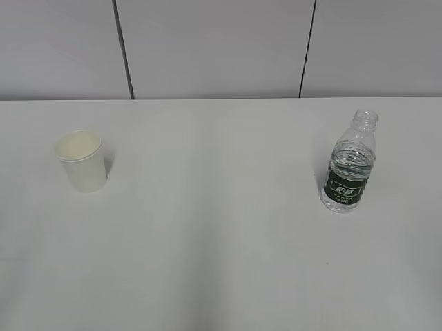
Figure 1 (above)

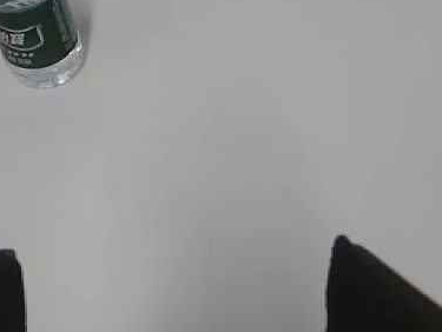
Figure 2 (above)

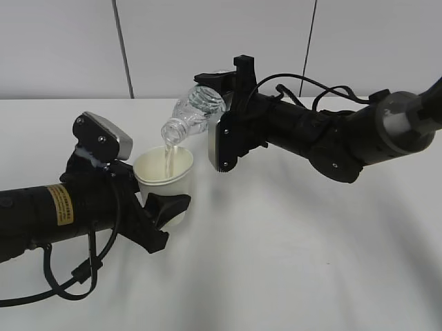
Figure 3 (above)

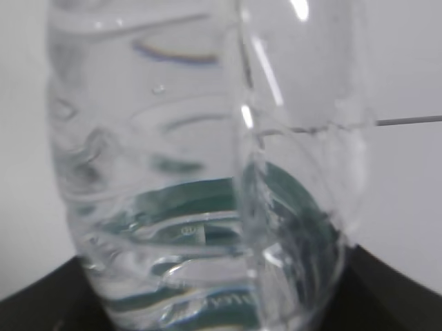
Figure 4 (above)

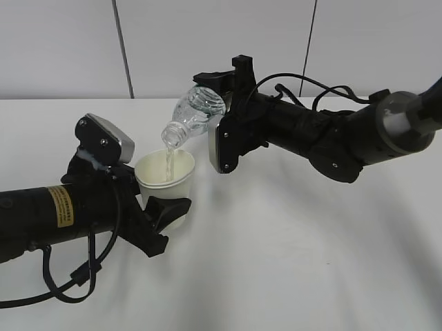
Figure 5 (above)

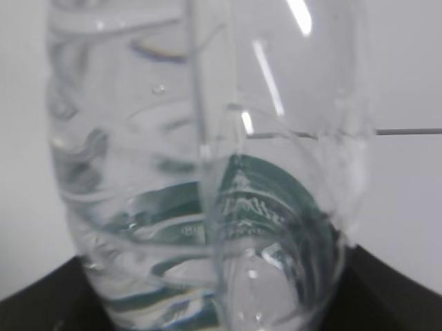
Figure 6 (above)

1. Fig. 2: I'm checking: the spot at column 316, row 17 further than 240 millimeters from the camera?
yes
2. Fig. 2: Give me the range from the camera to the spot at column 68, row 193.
The depth of the spot at column 68, row 193 is 381 millimeters.
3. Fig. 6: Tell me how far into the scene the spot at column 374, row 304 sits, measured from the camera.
As far as I can tell, the spot at column 374, row 304 is 64 millimeters from the camera.
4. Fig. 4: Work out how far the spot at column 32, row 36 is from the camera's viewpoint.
The camera is separated from the spot at column 32, row 36 by 300 millimeters.
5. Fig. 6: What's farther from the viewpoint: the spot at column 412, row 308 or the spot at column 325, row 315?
Comparing how far the spot at column 412, row 308 and the spot at column 325, row 315 are from the camera, the farther is the spot at column 325, row 315.
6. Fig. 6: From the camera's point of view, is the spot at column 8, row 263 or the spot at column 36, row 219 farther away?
Of the spot at column 36, row 219 and the spot at column 8, row 263, the one farther from the camera is the spot at column 36, row 219.
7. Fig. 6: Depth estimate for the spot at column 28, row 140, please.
The camera sees the spot at column 28, row 140 at a depth of 288 millimeters.
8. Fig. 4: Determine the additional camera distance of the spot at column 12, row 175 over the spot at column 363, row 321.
The depth of the spot at column 12, row 175 exceeds that of the spot at column 363, row 321 by 196 millimeters.
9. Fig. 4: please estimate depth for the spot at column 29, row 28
The depth of the spot at column 29, row 28 is 301 millimeters.
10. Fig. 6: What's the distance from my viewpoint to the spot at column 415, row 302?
The spot at column 415, row 302 appears at a camera distance of 64 millimeters.
